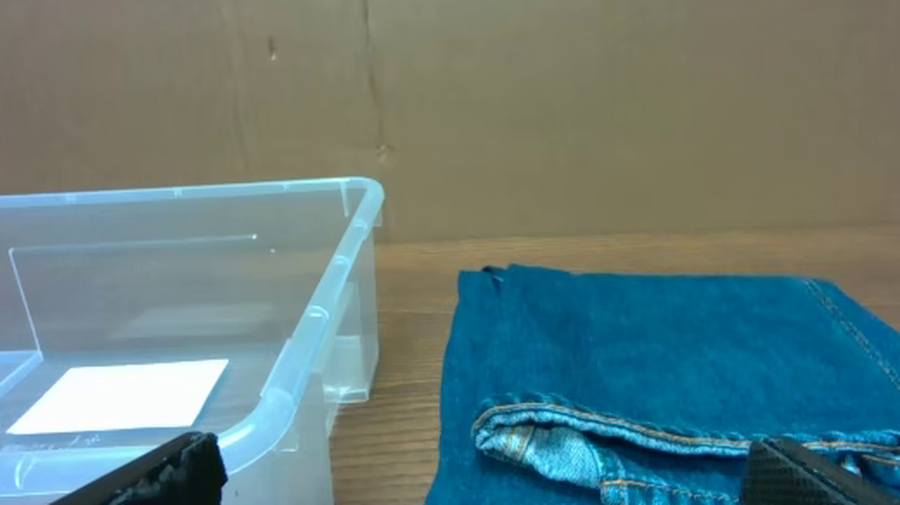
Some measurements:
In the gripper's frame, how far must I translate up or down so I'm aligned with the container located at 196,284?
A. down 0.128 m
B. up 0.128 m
A. down 0.128 m
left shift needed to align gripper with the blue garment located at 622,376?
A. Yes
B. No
B. No
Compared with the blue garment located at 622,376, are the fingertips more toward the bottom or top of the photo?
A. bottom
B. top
A. bottom
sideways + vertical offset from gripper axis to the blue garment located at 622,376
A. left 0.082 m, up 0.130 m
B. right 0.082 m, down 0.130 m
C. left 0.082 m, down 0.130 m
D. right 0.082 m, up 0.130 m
B. right 0.082 m, down 0.130 m
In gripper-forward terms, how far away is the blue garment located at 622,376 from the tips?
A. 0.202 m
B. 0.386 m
A. 0.202 m
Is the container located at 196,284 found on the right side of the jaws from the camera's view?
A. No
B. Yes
A. No
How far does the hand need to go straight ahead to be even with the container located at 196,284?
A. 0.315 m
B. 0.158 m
A. 0.315 m
